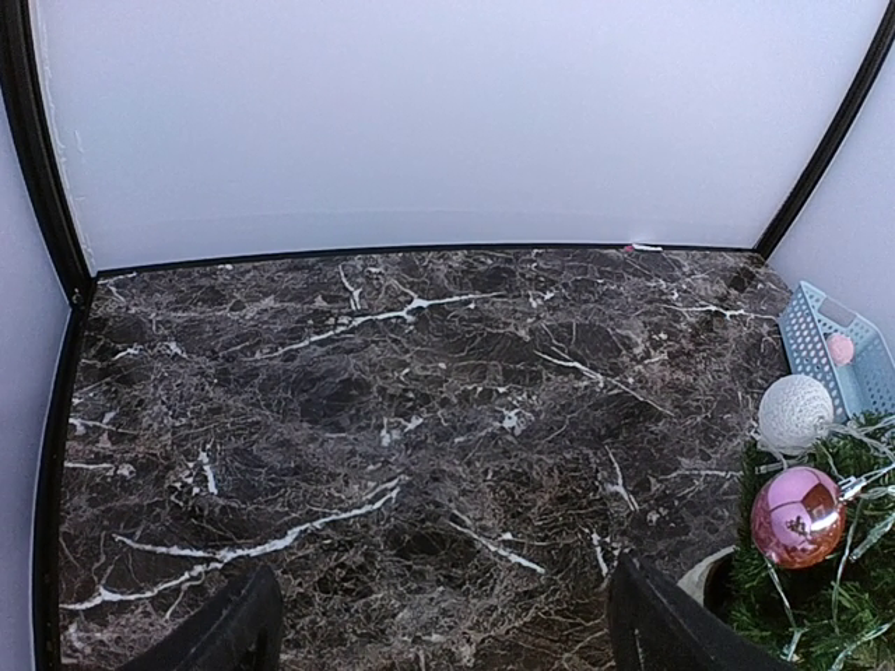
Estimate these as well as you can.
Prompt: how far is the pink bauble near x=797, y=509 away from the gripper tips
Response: Approximately 165 millimetres

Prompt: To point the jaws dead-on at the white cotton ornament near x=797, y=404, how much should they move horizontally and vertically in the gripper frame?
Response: 212 millimetres to the right, then 41 millimetres down

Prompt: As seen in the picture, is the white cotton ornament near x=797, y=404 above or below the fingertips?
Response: Above

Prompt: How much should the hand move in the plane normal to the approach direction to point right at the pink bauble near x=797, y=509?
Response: 151 millimetres to the right, then 43 millimetres down

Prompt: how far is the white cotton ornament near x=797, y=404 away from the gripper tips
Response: Approximately 252 millimetres

